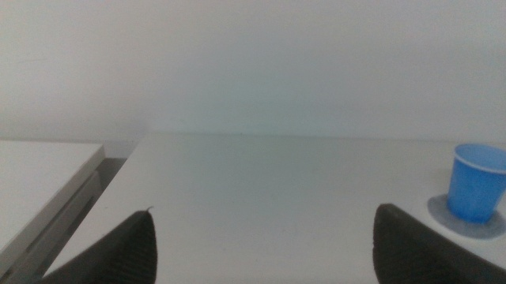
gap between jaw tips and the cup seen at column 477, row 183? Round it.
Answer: Around 37 centimeters.
